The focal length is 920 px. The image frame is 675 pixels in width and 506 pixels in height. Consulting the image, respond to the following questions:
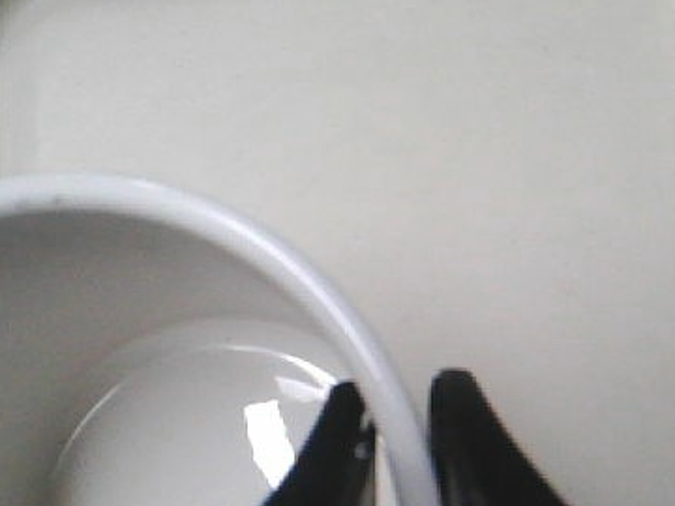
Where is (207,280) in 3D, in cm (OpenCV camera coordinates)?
(-2.0, 0.4, 14.5)

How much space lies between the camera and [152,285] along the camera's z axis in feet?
0.491

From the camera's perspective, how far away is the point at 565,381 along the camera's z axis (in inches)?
9.86

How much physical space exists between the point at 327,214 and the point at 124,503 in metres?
0.109

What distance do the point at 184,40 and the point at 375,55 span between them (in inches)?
2.23

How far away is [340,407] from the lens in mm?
106

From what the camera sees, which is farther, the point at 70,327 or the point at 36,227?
the point at 70,327

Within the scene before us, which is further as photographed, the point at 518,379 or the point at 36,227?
the point at 518,379

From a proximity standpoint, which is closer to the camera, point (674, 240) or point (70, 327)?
point (70, 327)

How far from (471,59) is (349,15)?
0.039m

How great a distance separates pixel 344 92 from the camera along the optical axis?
0.885ft

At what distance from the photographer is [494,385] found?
0.250 meters

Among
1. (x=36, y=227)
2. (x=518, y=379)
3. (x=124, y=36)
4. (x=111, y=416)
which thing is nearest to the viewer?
(x=36, y=227)

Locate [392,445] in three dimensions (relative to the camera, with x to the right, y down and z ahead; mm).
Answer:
(6, 20, 98)

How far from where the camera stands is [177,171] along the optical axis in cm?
26.4

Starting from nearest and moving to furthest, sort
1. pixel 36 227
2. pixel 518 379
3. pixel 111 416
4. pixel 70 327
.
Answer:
pixel 36 227 < pixel 70 327 < pixel 111 416 < pixel 518 379

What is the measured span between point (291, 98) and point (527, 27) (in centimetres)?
7.5

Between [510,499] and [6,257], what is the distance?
0.257ft

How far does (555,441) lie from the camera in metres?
0.247

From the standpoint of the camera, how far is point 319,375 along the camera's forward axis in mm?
177

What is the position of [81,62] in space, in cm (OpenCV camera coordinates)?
(-7.4, -5.5, 27.1)

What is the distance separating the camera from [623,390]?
0.250 m

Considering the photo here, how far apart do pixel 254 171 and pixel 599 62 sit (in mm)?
108
